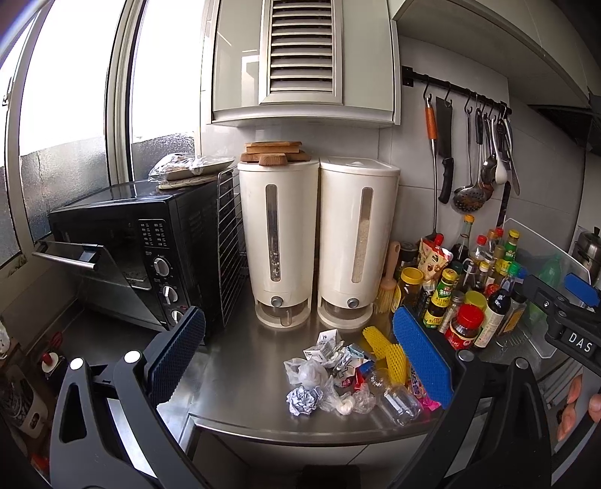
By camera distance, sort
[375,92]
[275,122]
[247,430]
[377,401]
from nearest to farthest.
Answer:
[247,430] < [377,401] < [375,92] < [275,122]

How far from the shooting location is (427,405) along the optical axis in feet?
1.057

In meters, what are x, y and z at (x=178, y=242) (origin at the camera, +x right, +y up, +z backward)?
(-0.217, 0.000, -0.371)

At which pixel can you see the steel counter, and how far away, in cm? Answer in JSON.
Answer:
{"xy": [240, 375], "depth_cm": 41.4}

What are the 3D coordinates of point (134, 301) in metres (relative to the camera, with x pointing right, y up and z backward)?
(-0.393, -0.140, -0.431)

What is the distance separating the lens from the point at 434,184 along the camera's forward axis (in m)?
0.541

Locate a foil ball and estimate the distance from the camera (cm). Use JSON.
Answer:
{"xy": [301, 401], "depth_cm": 32.8}

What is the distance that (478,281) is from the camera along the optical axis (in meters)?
0.507

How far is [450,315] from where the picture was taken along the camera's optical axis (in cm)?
47.0

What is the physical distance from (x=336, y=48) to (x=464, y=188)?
18.72 inches

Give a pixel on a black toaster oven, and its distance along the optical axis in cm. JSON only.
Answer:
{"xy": [139, 241], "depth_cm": 36.4}

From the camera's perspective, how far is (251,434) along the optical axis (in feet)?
0.959

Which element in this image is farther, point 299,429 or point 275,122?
point 275,122

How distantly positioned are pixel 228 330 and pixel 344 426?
36.0 centimetres

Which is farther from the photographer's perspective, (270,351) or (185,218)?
(270,351)

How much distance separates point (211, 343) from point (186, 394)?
0.152 m

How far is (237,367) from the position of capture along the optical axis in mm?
434

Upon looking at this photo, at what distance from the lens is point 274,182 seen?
1.297 feet

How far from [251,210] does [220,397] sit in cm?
37.8

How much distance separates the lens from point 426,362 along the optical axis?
0.075 m
